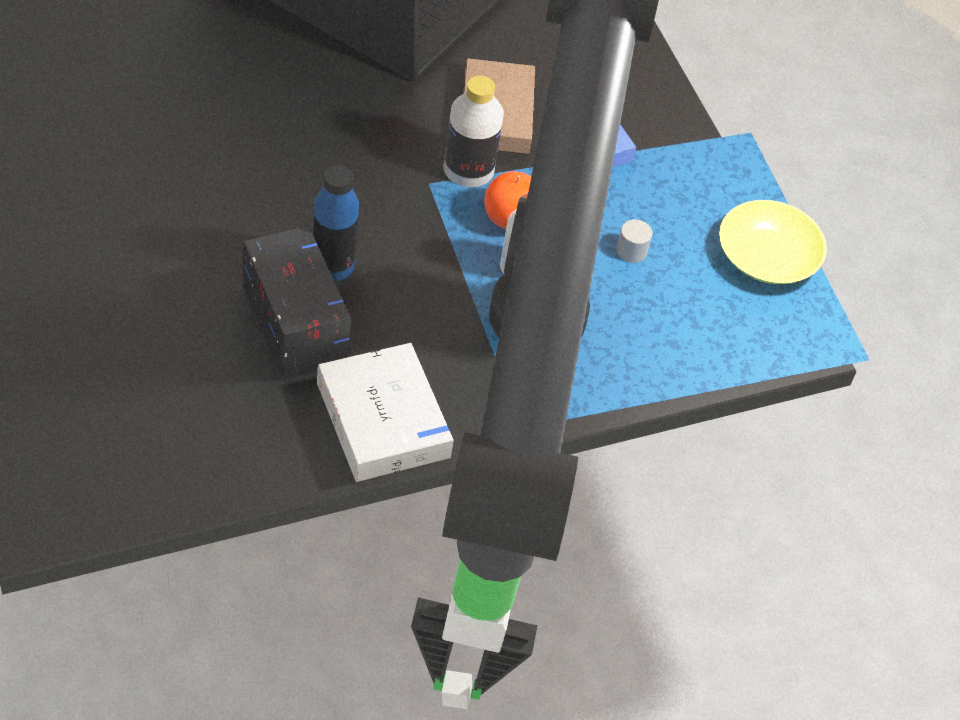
The estimated depth of the bottle near column 337, row 221 from the camera is 6 feet.
The distance separating the box near column 295, row 301 and the bowl near column 772, row 241 is roughly 2 feet.
The distance from the camera to the bowl near column 772, row 241 comes out to 7 feet.
The estimated distance from the block near column 456, row 689 to pixel column 150, row 352 is 2 feet.
